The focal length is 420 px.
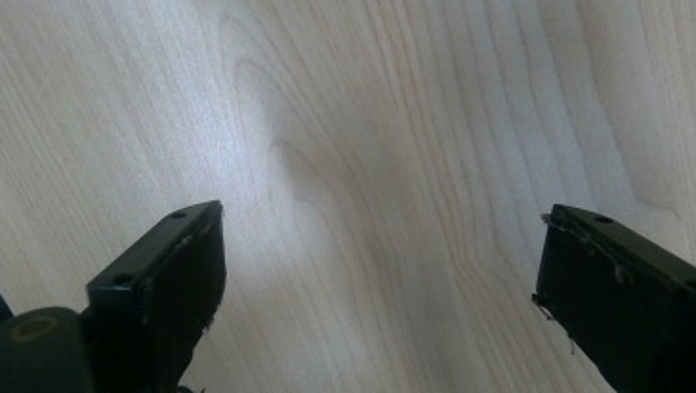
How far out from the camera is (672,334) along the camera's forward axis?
65mm

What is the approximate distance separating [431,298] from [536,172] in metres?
0.062

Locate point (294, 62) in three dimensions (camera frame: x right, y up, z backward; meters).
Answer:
(-0.019, 0.047, -0.144)

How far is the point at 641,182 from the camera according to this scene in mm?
154

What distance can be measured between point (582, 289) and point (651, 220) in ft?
0.324

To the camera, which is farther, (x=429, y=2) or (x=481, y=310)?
(x=481, y=310)

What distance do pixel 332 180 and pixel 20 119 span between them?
4.52 inches

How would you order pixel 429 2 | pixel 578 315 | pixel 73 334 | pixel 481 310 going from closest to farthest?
pixel 73 334, pixel 578 315, pixel 429 2, pixel 481 310

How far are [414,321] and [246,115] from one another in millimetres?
102

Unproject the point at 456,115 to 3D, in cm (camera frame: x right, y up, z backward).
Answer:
(3.9, 2.9, -14.9)

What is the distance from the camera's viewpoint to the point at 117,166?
15.1 centimetres

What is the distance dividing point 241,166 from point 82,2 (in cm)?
7.5

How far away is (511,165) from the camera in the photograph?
15.3cm

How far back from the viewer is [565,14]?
0.465 ft

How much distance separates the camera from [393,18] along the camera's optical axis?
0.142 m

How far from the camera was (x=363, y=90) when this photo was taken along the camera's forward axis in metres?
0.147

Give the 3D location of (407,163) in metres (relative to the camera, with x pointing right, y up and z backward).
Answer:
(0.022, 0.012, -0.152)

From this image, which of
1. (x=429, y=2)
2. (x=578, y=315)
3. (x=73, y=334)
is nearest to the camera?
(x=73, y=334)

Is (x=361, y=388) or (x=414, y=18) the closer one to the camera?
(x=414, y=18)

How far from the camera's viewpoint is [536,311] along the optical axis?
0.542ft

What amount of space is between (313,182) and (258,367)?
81 mm

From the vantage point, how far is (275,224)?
0.156 meters

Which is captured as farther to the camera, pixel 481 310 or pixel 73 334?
pixel 481 310
